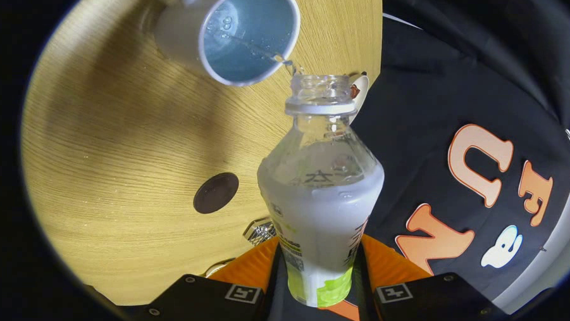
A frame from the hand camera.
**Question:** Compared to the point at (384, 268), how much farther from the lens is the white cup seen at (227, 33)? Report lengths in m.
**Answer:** 0.070

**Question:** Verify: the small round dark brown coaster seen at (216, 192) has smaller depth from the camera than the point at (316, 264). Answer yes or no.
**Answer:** no

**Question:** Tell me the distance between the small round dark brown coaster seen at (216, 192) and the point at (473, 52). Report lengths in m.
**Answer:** 1.093

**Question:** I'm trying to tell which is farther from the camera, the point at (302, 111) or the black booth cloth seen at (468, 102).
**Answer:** black booth cloth seen at (468, 102)

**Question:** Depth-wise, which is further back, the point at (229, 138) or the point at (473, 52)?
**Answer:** point at (473, 52)

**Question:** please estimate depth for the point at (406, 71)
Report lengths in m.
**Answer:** 0.686

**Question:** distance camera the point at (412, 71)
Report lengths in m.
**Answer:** 0.677

